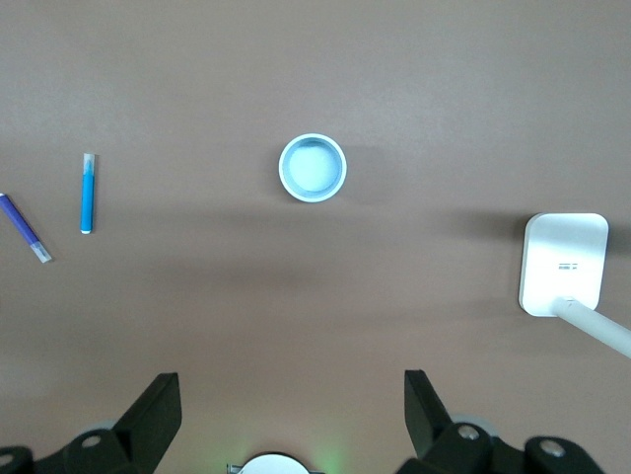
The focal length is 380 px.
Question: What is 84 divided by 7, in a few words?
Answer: It equals twelve

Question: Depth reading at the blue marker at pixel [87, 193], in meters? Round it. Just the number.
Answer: 0.62

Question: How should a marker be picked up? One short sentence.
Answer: Grip it gently across the middle of its barrel.

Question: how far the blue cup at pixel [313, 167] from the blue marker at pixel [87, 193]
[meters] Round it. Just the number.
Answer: 0.37

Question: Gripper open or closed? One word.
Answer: Open

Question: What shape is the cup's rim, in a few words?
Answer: Round, like a circle

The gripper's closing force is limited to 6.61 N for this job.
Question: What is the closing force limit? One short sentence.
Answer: The closing force limit is 6.61 N.

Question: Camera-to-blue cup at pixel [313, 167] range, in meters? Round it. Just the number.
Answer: 0.60

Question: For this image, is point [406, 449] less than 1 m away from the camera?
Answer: yep

